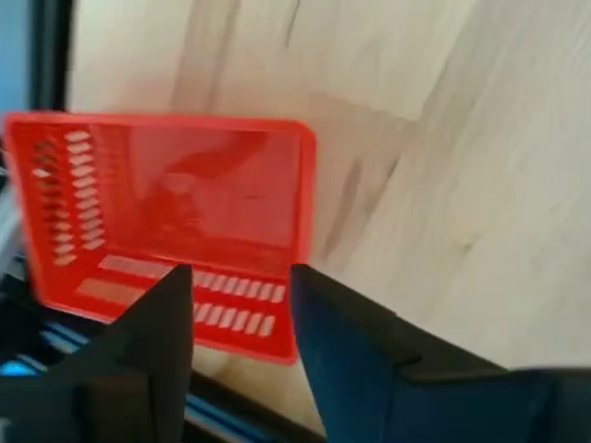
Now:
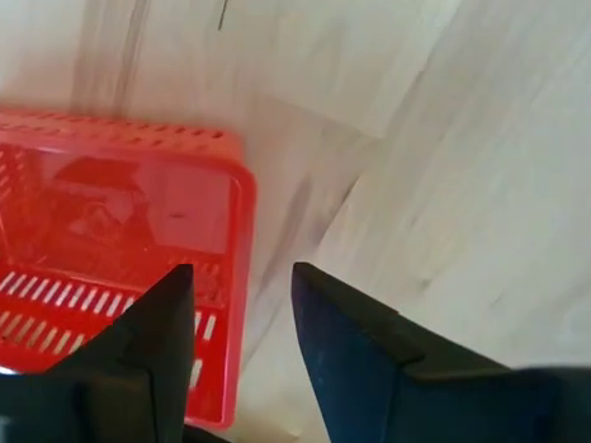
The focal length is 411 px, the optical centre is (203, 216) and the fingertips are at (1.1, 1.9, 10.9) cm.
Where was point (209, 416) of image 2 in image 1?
[278, 354]
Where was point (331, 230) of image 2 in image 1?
[381, 201]
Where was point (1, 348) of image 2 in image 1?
[110, 309]
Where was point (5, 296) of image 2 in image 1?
[108, 270]
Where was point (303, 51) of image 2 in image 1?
[352, 55]
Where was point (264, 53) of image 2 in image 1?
[321, 61]
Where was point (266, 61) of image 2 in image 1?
[323, 67]
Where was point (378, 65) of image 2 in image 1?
[410, 62]
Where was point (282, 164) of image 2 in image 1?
[339, 150]
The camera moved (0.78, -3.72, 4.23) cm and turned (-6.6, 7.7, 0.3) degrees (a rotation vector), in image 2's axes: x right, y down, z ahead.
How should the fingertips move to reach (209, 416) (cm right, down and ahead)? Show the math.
In image 1: (278, 354)
Lens distortion: small
Without the rotation = (278, 354) rotated by (6.6, -7.7, -0.3) degrees = (221, 301)
Disparity in y = 301 - 416 = -115 px
Pixels from centre = 301 - 216 = 85 px
Depth = (focal length * move down - pixels from centre * move ahead) / disparity = (411 * (-3.72) - 85 * 4.23) / (-115) = (-1528.92 - 359.55) / (-115) = -1888.47 / (-115) = 16.4 cm
Right of the camera = (x - centre x) * depth / focal length = (209 - 203) * 16.4 / 411 = 0.2 cm
Down from the camera = (y - centre y) * depth / focal length = (416 - 216) * 16.4 / 411 = 8.0 cm
Offset = (right, down, depth) - fingertips = (0.2, 8.0, 16.4) - (1.1, 1.9, 10.9) = (-0.9, 6.1, 5.5) cm
Between the fingers? no
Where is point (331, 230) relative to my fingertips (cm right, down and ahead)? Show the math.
In image 1: (381, 201)
Lens distortion: small
Without the rotation = (381, 201) rotated by (6.6, -7.7, -0.3) degrees = (320, 154)
Disparity in y = 154 - 230 = -76 px
Pixels from centre = 154 - 216 = -62 px
Depth = (focal length * move down - pixels from centre * move ahead) / disparity = (411 * (-3.72) - (-62) * 4.23) / (-76) = (-1528.92 - (-262.26)) / (-76) = -1266.66 / (-76) = 16.7 cm
Right of the camera = (x - centre x) * depth / focal length = (331 - 203) * 16.7 / 411 = 5.2 cm
Down from the camera = (y - centre y) * depth / focal length = (230 - 216) * 16.7 / 411 = 0.6 cm
Offset = (right, down, depth) - fingertips = (5.2, 0.6, 16.7) - (1.1, 1.9, 10.9) = (4.1, -1.3, 5.8) cm
Between the fingers? no
